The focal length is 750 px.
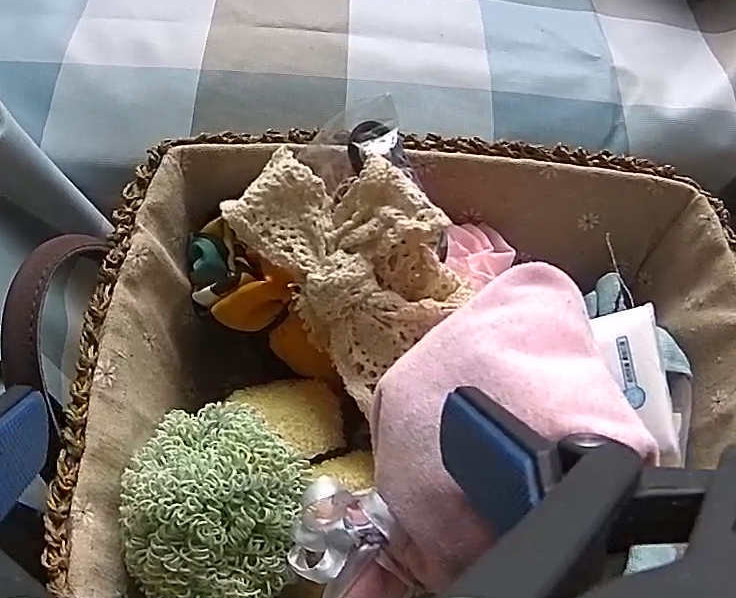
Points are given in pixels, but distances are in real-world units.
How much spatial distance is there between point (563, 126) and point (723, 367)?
0.124m

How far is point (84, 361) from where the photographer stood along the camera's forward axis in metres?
0.223

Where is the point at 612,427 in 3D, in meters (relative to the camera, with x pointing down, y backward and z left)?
(0.032, -0.175, -0.061)

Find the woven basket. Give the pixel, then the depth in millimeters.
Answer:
(731, 264), 271 millimeters

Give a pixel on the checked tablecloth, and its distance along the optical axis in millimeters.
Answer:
(241, 4), 328 millimeters

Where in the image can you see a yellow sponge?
(291,414)

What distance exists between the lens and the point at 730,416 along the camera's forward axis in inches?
10.04

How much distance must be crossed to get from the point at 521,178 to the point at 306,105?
0.095 meters

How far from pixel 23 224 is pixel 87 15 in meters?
0.116

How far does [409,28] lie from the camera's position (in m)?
0.329

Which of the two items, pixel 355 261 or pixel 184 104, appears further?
pixel 184 104

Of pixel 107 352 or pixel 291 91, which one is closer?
pixel 107 352

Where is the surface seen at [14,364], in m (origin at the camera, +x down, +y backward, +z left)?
(0.020, -0.197, 0.100)

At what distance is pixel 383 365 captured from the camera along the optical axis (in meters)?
0.253

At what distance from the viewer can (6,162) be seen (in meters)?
0.262

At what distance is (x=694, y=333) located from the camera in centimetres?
27.9

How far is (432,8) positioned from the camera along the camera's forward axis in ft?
1.109

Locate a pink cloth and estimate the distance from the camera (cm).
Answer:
(501,364), 19.5 cm

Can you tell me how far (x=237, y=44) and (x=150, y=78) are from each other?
0.139ft

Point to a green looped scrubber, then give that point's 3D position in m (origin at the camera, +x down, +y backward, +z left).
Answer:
[211,504], at (0.058, -0.200, 0.042)

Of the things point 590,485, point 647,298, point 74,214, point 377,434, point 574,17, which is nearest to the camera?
point 590,485

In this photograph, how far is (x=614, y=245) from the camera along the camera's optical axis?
0.305m
